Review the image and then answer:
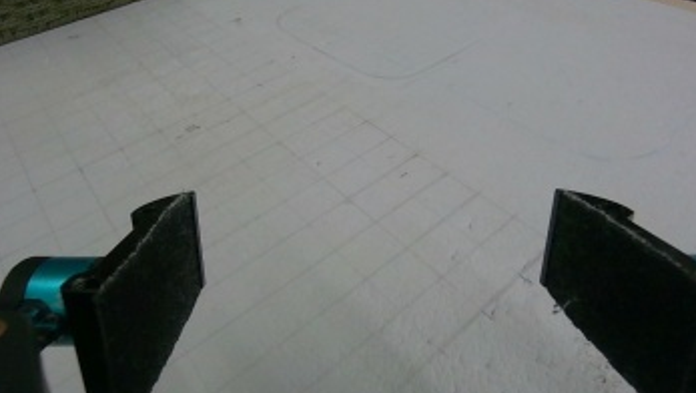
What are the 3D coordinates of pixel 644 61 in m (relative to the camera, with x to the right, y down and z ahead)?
(0.188, -0.086, 0.285)

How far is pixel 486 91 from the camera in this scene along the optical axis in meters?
0.269

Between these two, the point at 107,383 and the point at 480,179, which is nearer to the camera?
the point at 107,383

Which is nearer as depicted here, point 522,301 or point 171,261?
point 171,261

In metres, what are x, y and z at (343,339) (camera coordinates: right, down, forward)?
(-0.002, 0.053, 0.160)

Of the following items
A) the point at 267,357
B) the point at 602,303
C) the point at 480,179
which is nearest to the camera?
the point at 602,303

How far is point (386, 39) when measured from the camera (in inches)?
12.61

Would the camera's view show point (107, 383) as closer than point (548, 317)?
Yes

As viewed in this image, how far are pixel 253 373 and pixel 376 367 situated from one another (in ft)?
0.142

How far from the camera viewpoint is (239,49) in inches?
12.55

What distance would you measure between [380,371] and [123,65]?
28.4 cm

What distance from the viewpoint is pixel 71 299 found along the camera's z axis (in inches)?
2.36

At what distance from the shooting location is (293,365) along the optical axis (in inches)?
6.06

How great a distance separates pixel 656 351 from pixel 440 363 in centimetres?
8.9

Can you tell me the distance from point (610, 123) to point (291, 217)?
7.11 inches

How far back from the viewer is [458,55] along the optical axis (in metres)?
0.299

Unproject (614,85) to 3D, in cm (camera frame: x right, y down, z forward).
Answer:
(15.9, -6.7, 26.8)

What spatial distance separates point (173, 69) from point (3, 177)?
127 millimetres

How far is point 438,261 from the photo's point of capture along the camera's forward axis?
0.184 metres

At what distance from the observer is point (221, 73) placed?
296 mm

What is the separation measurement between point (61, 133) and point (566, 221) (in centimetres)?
27.6

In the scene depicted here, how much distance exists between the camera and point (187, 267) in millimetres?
94

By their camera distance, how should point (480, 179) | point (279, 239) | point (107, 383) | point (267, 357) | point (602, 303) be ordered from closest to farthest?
point (107, 383)
point (602, 303)
point (267, 357)
point (279, 239)
point (480, 179)
